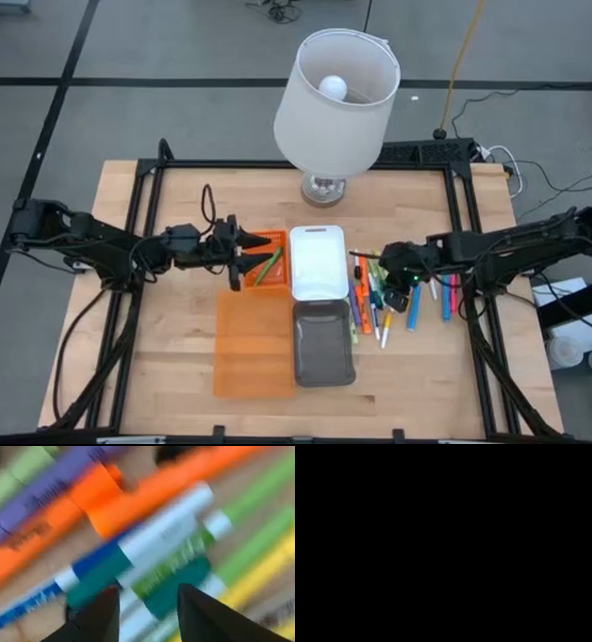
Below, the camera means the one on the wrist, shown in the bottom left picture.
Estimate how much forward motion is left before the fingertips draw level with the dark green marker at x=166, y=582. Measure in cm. The dark green marker at x=166, y=582 is 3.1 cm ahead.
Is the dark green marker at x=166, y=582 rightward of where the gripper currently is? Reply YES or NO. YES
